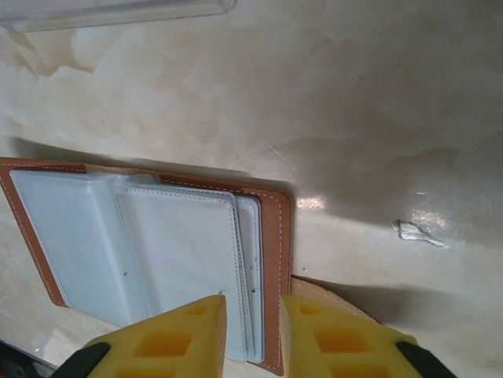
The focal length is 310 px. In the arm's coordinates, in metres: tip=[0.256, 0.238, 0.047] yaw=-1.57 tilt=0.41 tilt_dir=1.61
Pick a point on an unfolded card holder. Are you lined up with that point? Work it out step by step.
Unfolded card holder: pixel (157, 244)
Where the gripper would land: (287, 246)
Gap right in the image ≈ -0.058 m
Gap up in the image ≈ -0.010 m
Image right, in the arm's axes = (cos(yaw), sin(yaw)) = (cos(-1.57), sin(-1.57)) = (0.001, -1.000)
Image up, in the arm's axes = (-sin(yaw), cos(yaw)) = (1.000, 0.001)
Move = gap right × image right + gap up × image up = -0.058 × (0.001, -1.000) + (-0.010) × (1.000, 0.001) = (-0.010, 0.058) m
Goal = tip + move = (0.256, 0.238) + (-0.010, 0.058) = (0.246, 0.296) m
Distance to move = √((-0.010)² + 0.058²) = 0.059 m
Lined up (within 0.02 m)? 0.059 ≥ 0.02, so no
